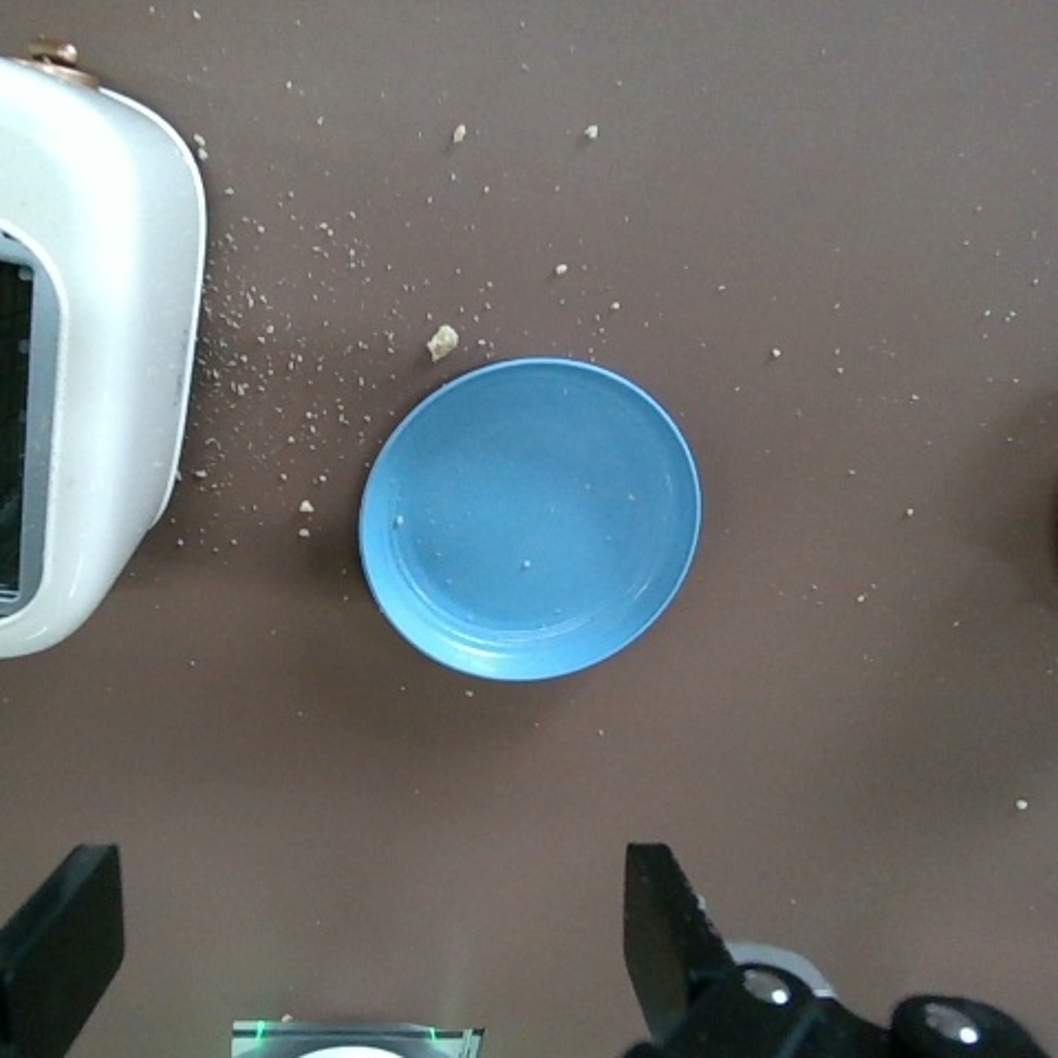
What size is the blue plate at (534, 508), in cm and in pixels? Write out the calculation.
True size ≈ 19.4 cm
Edges: (362, 520), (699, 520)
Size in the image = 699 - 362 = 337 px
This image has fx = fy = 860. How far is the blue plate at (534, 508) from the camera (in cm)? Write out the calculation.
Depth = focal length · true size / size in the image = 860 · 19.4 / 337 = 49.5 cm
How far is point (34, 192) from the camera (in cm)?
27.5
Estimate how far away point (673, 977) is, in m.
0.117
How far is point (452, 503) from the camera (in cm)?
49.7
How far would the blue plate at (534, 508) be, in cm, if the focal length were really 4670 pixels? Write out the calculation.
Depth = focal length · true size / size in the image = 4670 · 19.4 / 337 = 268.8 cm
